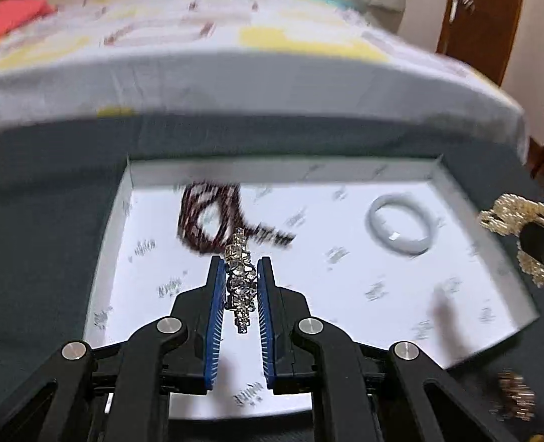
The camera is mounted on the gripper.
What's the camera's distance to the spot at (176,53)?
Somewhere near 0.388 m.
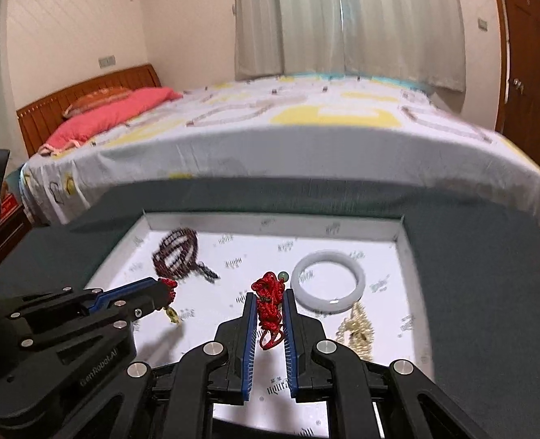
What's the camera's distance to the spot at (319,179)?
Somewhere near 0.415 m.
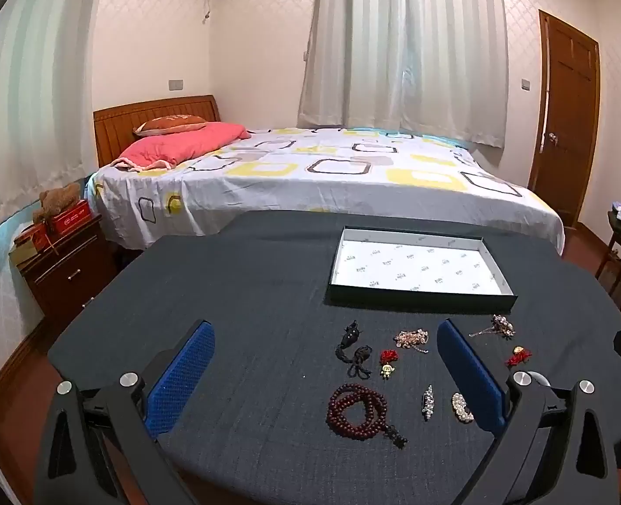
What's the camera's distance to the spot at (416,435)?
Somewhere near 0.225 m.
